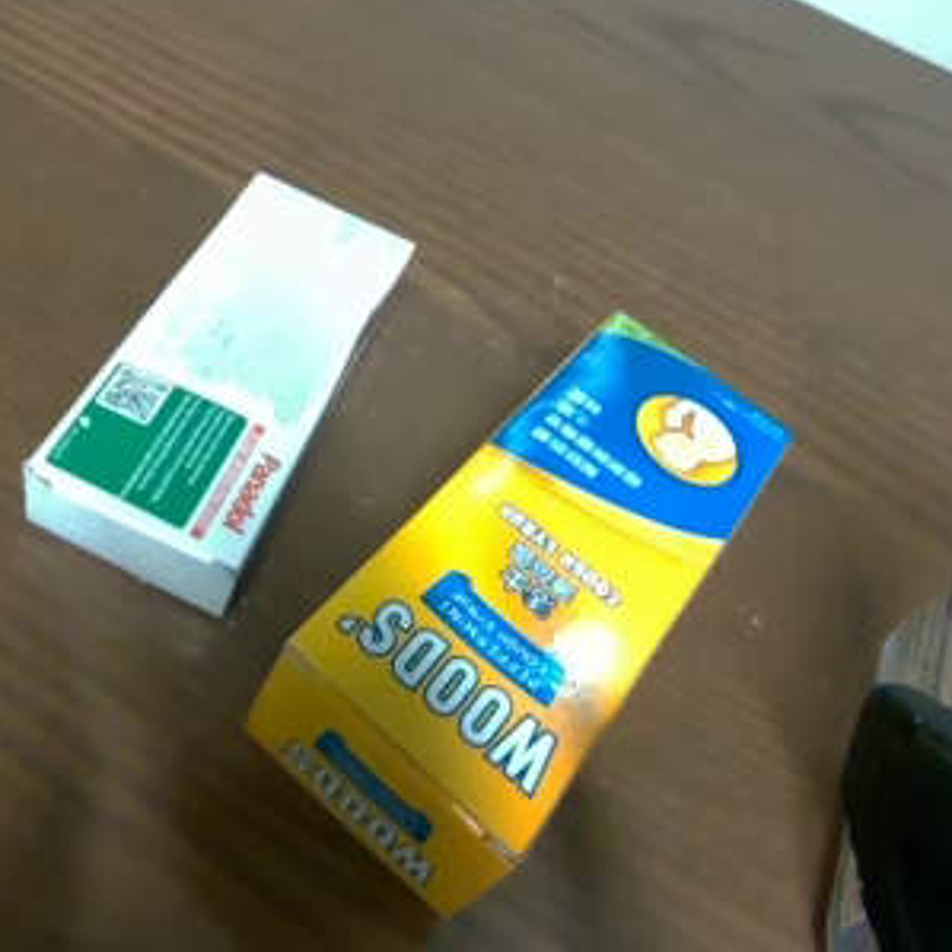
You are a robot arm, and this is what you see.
Input: Find the depth of the yellow box.
Output: Approximately 19.8 cm.
Input: Measure the width of the yellow box from the image.
Output: Approximately 5.4 cm.
